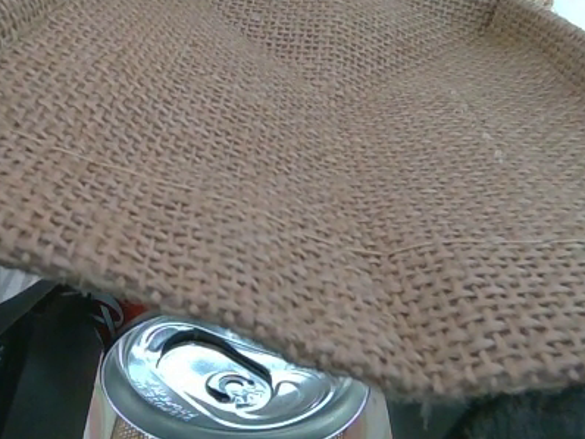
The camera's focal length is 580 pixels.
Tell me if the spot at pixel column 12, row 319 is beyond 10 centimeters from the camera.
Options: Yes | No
No
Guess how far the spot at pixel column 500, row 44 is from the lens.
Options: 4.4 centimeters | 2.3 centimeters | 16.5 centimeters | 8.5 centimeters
16.5 centimeters
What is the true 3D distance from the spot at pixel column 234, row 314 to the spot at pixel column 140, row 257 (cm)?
1.2 centimeters
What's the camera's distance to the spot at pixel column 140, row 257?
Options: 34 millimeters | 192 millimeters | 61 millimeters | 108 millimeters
61 millimeters
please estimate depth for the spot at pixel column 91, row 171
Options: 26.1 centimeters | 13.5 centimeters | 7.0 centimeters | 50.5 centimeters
7.0 centimeters
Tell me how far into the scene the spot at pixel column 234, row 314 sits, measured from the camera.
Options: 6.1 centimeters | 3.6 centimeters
6.1 centimeters
